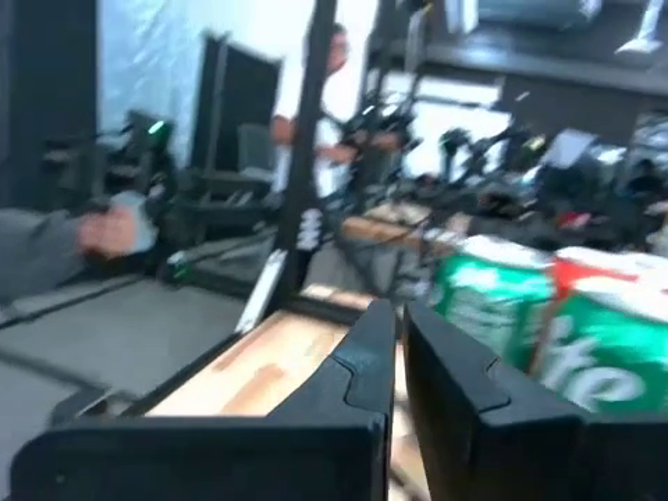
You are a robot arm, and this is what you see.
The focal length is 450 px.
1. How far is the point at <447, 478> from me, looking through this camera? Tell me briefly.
The distance between the lens and the point at <447, 478> is 0.071 m.
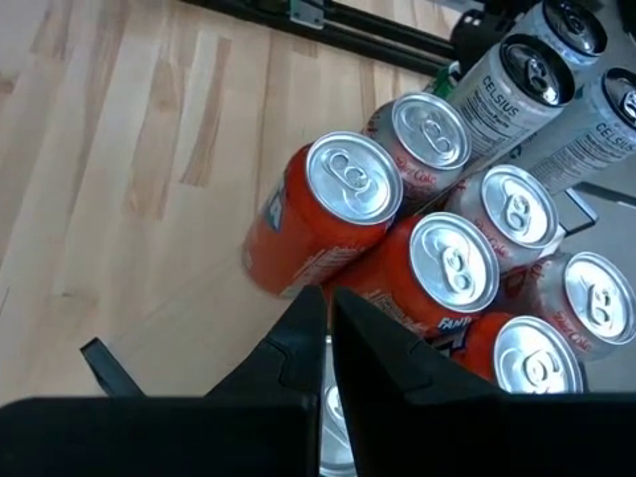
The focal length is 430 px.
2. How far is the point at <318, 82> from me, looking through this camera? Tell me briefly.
The distance between the lens and the point at <318, 82> is 0.607 m.
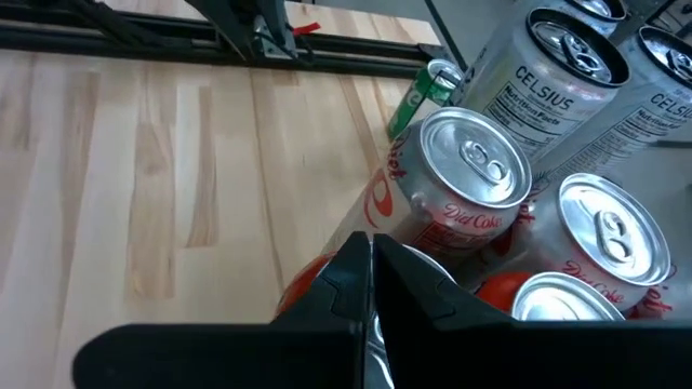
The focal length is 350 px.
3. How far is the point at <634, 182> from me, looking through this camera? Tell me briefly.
The distance between the lens and the point at <634, 182> is 2.046 m.
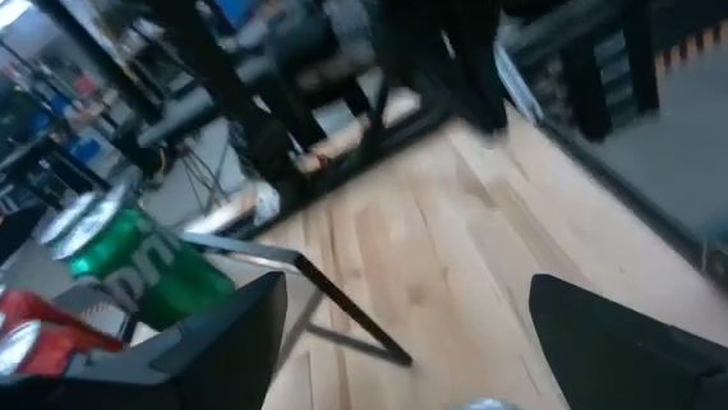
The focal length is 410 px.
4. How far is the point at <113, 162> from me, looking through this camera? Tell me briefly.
The distance between the lens and the point at <113, 162> is 4.304 m.
